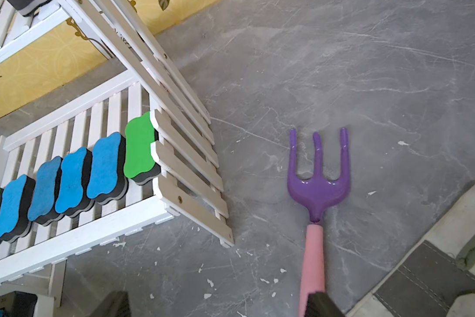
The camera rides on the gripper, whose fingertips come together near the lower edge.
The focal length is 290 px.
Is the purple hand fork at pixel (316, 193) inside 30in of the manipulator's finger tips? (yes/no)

Yes

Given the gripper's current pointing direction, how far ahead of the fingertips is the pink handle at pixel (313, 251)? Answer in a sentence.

Only counting the approach direction, the pink handle at pixel (313, 251) is forward of the fingertip plane by 16.5cm.

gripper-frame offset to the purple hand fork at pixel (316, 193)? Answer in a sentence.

The TCP reaches the purple hand fork at pixel (316, 193) after a tool-frame translation of 12.2cm right, 11.9cm down and 22.1cm forward.

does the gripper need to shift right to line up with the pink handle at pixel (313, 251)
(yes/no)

Yes

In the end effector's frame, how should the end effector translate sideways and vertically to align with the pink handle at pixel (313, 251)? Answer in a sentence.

To center the pink handle at pixel (313, 251) on the tool axis, the gripper moves 10.6cm right and 14.7cm down.

